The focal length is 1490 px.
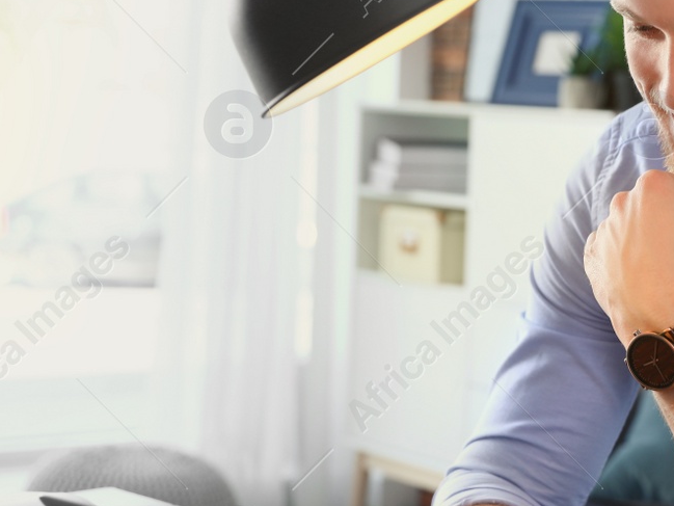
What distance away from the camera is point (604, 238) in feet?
4.58

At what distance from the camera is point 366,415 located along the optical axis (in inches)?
179

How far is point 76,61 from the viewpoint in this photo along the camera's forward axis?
4.34 m

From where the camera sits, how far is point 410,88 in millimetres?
4816

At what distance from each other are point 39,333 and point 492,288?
131 cm

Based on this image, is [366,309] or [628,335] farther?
[366,309]

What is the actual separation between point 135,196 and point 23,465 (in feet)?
2.79

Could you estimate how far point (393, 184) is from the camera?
4396mm

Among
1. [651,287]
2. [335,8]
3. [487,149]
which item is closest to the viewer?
[335,8]

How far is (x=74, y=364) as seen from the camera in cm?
446

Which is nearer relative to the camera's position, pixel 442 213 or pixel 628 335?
pixel 628 335

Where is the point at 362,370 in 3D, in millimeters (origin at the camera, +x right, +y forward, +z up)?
(80, 4572, -360)

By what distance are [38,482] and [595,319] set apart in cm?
210

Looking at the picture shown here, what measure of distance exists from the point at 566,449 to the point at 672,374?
260 millimetres

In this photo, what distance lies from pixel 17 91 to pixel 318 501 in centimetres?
152

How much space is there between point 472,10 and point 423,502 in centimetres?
155

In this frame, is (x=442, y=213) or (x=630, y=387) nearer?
(x=630, y=387)

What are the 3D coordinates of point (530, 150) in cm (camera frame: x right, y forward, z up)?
(51, 390, 27)

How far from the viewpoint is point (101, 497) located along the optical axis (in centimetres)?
122

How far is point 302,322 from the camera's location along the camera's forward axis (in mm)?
4813

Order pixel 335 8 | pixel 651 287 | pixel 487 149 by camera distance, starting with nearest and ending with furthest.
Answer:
pixel 335 8 < pixel 651 287 < pixel 487 149

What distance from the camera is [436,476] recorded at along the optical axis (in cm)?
415

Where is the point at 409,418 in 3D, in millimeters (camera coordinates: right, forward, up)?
(209, 4282, -476)
